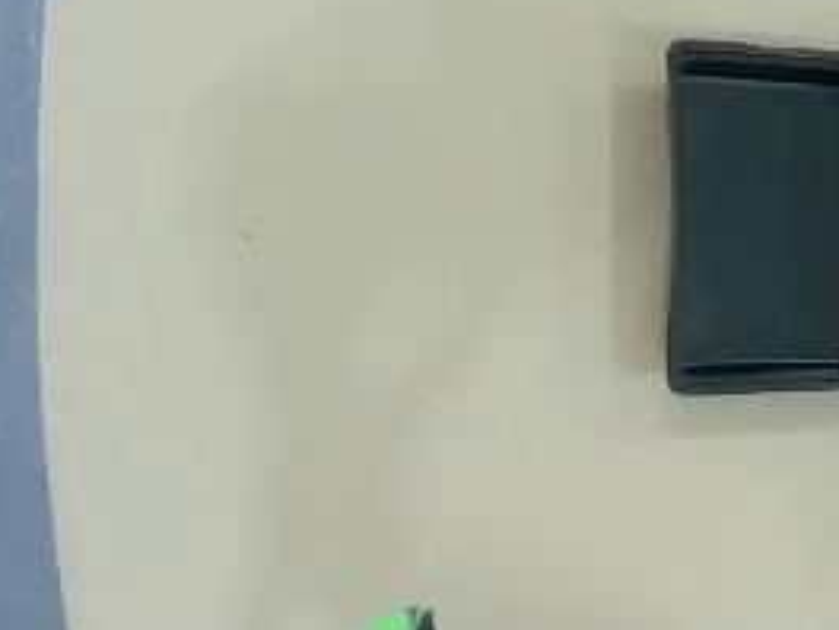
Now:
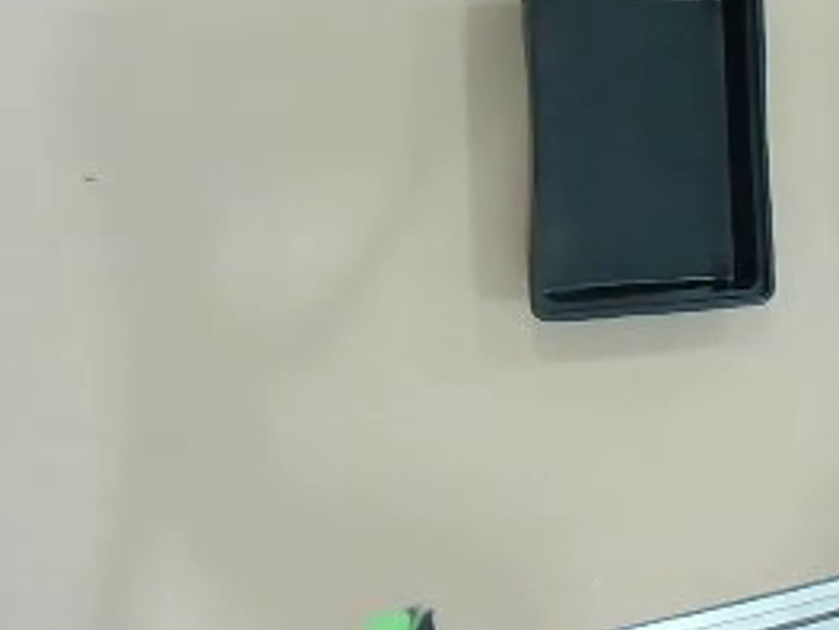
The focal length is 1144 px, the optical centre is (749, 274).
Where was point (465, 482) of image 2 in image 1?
[593, 547]
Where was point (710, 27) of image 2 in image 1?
out of view
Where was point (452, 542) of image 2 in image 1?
[577, 605]
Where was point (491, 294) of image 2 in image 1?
[628, 366]
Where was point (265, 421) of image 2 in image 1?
[402, 478]
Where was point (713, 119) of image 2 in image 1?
out of view
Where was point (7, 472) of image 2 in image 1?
[143, 510]
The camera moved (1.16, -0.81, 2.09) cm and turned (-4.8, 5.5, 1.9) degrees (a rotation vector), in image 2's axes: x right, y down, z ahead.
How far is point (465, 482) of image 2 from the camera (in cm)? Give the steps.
Match in image 1: (593, 547)
Lens distortion: too large to triangulate
Depth ≈ 59.1 cm
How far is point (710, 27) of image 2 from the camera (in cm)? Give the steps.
Match in image 1: out of view, so can't triangulate
Depth ≈ 64.1 cm
